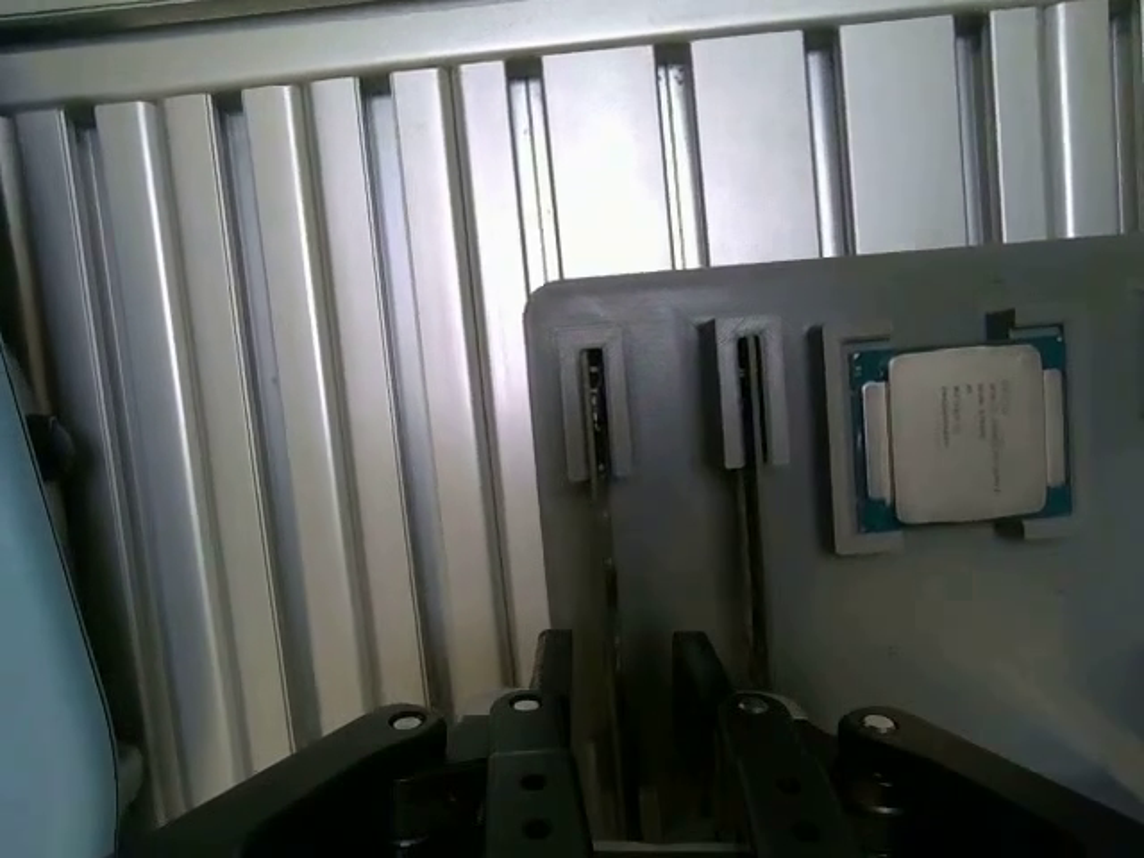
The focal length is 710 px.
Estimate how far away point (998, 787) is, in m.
0.081
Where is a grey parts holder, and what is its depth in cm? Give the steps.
Pixel: (998, 633)
Edge pixels: (834, 260), (834, 721)
Span in the image = 721 - 260 = 461 px
True span ≈ 12.3 cm
Depth = focal length * true span / span in the image = 710 * 12.3 / 461 = 18.9 cm
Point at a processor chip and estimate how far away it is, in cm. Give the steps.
Pixel: (967, 406)
Edge pixels: (964, 346), (972, 520)
Span in the image = sqrt((972 - 964)^2 + (520 - 346)^2) = 174 px
True span ≈ 4.3 cm
Depth = focal length * true span / span in the image = 710 * 4.3 / 174 = 17.5 cm
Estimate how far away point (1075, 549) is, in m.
0.186
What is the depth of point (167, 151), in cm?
19.1
